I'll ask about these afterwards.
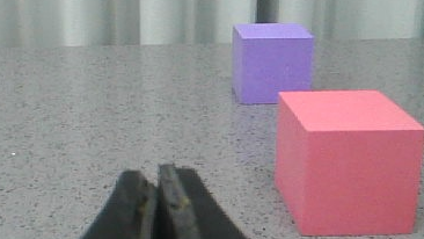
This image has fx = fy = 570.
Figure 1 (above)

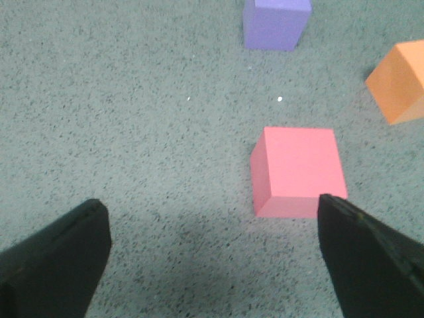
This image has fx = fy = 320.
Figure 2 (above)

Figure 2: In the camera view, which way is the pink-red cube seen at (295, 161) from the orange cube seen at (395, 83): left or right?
left
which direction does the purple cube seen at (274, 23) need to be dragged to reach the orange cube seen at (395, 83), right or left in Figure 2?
right
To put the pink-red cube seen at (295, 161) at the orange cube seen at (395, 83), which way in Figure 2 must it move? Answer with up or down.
up
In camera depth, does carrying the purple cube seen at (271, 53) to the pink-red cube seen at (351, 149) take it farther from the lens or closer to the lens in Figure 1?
closer
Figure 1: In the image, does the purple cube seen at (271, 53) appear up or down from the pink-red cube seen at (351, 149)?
up
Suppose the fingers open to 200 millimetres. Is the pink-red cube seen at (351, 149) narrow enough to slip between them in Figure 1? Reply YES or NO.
YES
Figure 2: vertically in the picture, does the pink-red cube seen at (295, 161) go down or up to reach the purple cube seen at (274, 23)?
up
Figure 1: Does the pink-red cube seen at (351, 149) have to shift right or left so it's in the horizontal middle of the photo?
left
